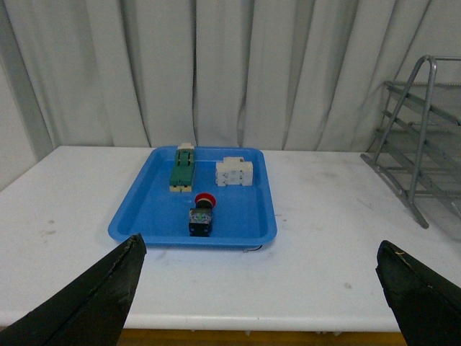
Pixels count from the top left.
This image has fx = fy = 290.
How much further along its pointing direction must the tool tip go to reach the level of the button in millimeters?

Approximately 311 mm

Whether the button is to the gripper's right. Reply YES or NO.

NO

